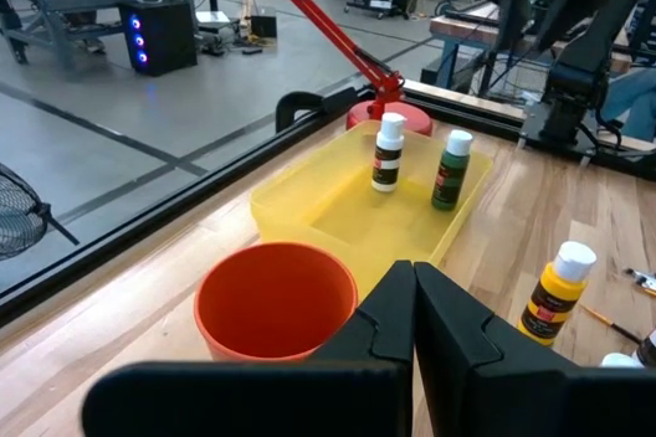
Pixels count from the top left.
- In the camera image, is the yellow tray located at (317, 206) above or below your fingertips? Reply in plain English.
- The yellow tray located at (317, 206) appears above the fingertips in the camera image.
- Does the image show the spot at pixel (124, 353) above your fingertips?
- No.
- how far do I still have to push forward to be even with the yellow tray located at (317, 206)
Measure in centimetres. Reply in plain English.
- I'd say 37.1 cm.
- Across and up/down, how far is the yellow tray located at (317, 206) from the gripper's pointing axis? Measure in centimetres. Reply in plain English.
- In gripper coordinates, pointing the fingers straight at the yellow tray located at (317, 206) calls for a shift of 8.1 cm to the left and 10.0 cm down.
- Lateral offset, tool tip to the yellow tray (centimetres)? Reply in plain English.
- Roughly 8.1 cm to the left for the yellow tray.
